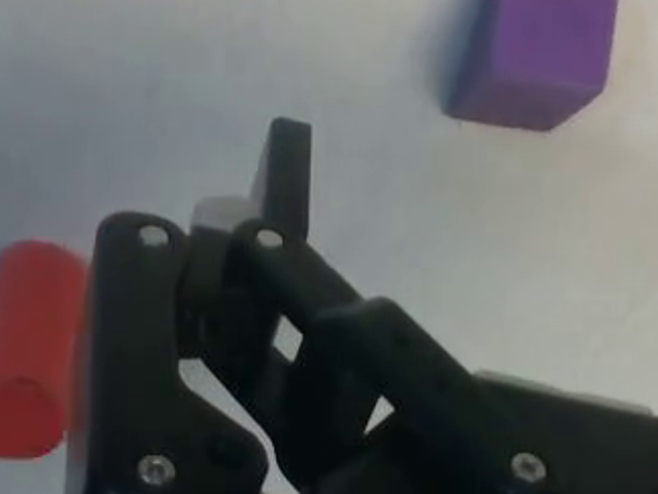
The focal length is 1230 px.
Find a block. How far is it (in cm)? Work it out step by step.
Pixel: (541, 13)
Edge pixels: (477, 3), (614, 33)
Apparent span = √((614 − 477)² + (33 − 3)²) = 140 px
True span ≈ 3.5 cm
Depth = focal length × true span ÷ apparent span = 1230 × 3.5 ÷ 140 = 30.8 cm
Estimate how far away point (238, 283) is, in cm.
18.2
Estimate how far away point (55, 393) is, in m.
0.309
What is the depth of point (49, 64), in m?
0.314
